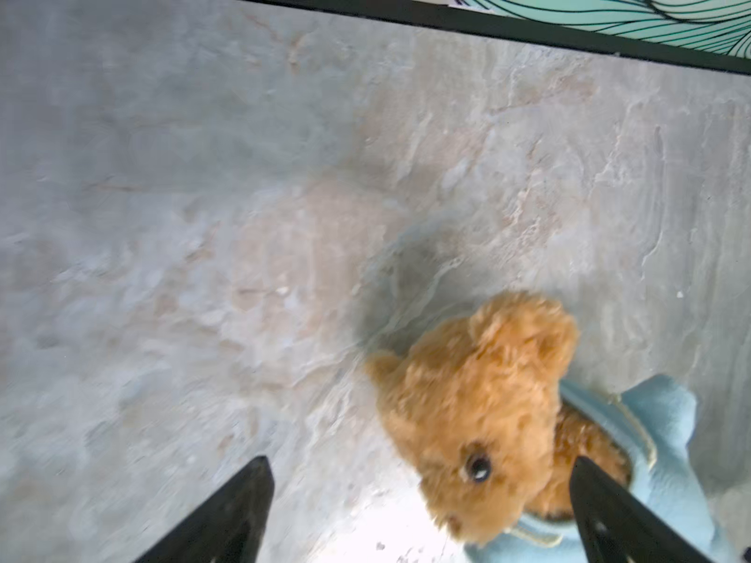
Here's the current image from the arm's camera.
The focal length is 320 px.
Turning the image 90 degrees clockwise, in which half would the light-blue fleece garment seen at (647, 419) land, top or bottom?
Answer:
bottom
A vertical line starts at the photo's centre and slides sideways. To cross the light-blue fleece garment seen at (647, 419) before reaching a side edge, which way should it slide, right or left?
Answer:
right
